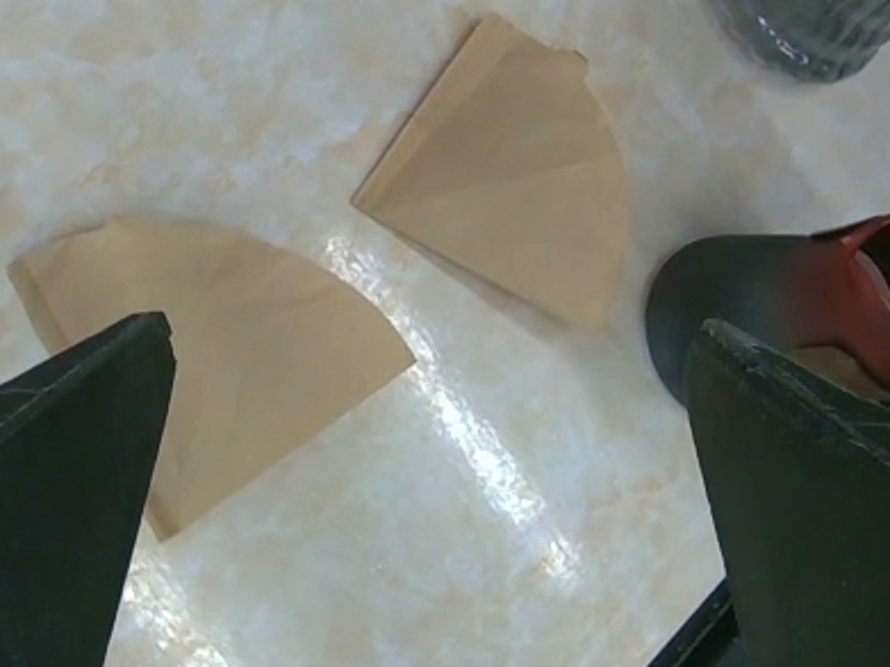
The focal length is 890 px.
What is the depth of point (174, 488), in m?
0.321
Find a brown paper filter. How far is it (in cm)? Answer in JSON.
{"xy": [281, 347], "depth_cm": 33.4}
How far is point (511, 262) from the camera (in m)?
0.375
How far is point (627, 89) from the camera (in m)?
0.437
